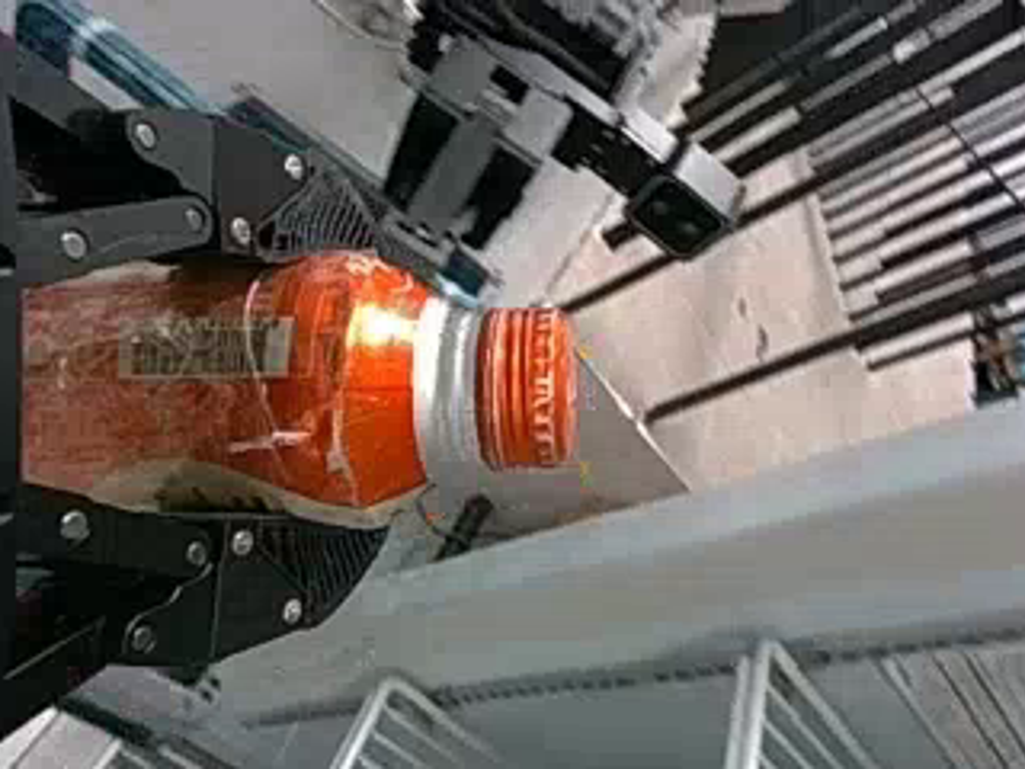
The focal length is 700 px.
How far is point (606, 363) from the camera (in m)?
1.35
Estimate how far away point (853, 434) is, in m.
2.41
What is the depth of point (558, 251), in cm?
142.5
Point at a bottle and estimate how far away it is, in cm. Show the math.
Pixel: (293, 389)
Opposite edges: (299, 261), (299, 514)
Apparent size = 514 - 261 = 253 px
Actual size ~ 4.8 cm
Distance = focal length * actual size / apparent size = 700 * 4.8 / 253 = 13.3 cm
